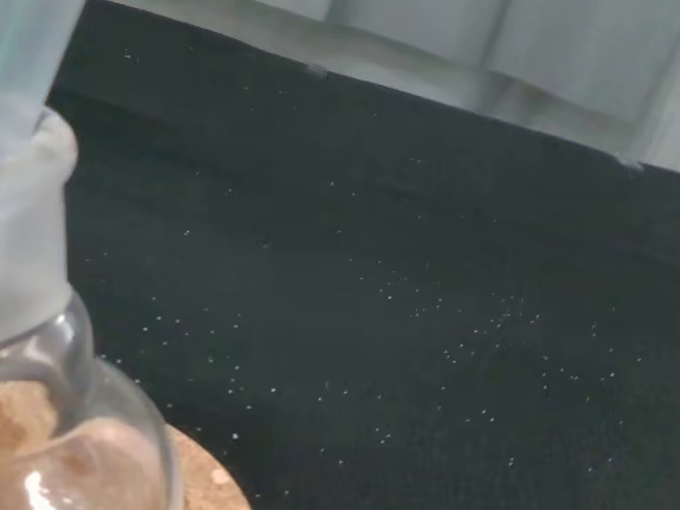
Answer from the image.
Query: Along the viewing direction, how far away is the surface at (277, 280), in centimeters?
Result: about 30.9 cm
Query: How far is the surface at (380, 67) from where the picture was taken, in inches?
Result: about 44.3 in
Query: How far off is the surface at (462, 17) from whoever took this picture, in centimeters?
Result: about 109.8 cm
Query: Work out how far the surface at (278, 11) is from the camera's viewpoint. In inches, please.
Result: about 42.6 in
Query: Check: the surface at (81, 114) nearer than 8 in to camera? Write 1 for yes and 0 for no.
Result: 0
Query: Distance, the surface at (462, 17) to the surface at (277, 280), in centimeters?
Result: about 86.8 cm
